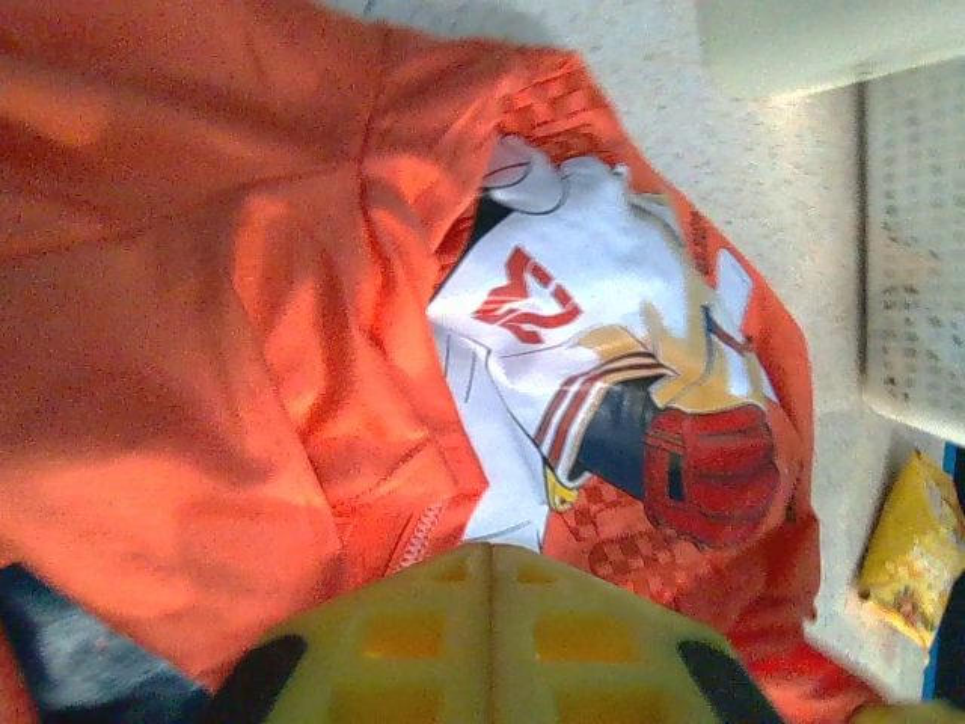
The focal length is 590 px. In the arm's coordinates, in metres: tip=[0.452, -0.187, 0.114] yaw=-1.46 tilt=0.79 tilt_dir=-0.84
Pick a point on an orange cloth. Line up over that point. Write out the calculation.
Orange cloth: at (238, 181)
Where the gripper would land: (309, 482)
Offset right in the image ~ -0.018 m
Offset up in the image ~ 0.073 m
Image right, in the arm's axes = (cos(yaw), sin(yaw)) = (cos(-1.46), sin(-1.46)) = (0.111, -0.994)
Image up, in the arm's axes = (-sin(yaw), cos(yaw)) = (0.994, 0.111)
Move = offset right * image right + offset up * image up = -0.018 * (0.111, -0.994) + 0.073 * (0.994, 0.111) = (0.071, 0.026) m
Target = tip + move = (0.452, -0.187) + (0.071, 0.026) = (0.523, -0.161) m
Length of the move = sqrt(0.071**2 + 0.026**2) = 0.076 m
Lined up before the move (within 0.02 m)? 0.076 >= 0.02, so no
